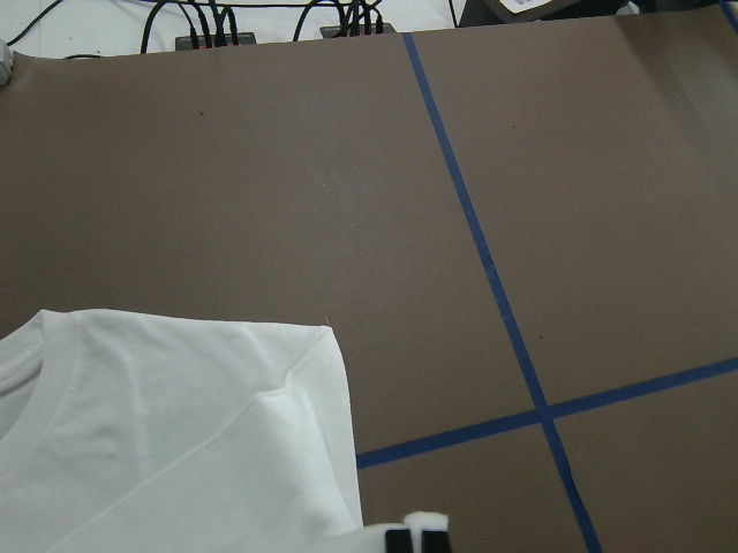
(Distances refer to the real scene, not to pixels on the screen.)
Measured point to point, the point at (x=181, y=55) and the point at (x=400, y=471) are 0.42 metres apart.
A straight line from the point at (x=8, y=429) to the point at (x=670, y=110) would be 0.65 metres long.
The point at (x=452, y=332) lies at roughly 0.42 metres from the camera.
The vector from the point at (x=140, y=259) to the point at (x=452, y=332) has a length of 0.25 metres.
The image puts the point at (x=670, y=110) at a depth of 0.55 metres.
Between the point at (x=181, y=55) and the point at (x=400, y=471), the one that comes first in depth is the point at (x=400, y=471).
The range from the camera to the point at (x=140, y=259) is 0.41 metres.
